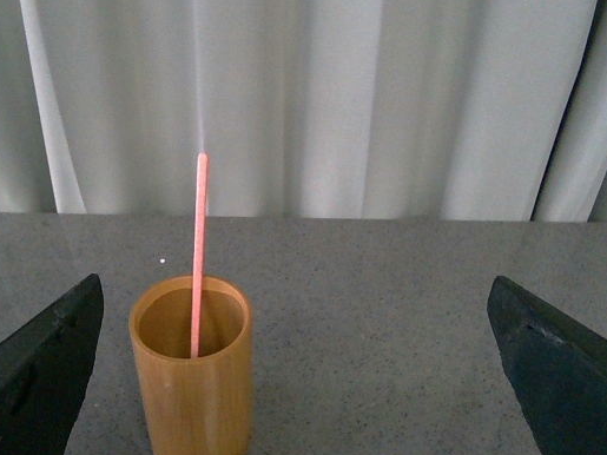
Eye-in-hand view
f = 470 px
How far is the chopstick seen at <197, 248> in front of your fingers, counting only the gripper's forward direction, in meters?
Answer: About 0.192 meters.
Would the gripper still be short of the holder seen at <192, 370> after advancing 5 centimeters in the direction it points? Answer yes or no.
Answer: yes
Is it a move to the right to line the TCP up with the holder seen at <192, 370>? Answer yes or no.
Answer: no
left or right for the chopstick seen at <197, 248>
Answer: That's left.
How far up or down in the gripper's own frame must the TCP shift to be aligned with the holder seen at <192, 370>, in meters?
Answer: The up/down offset of the holder seen at <192, 370> from the tool axis, in gripper coordinates, is 0.169 meters down.
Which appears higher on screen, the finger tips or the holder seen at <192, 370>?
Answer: In the 2D image, the finger tips appear higher than the holder seen at <192, 370>.
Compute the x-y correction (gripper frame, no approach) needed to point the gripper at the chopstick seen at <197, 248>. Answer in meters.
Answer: The gripper should go 0.045 meters to the left and 0.139 meters down.
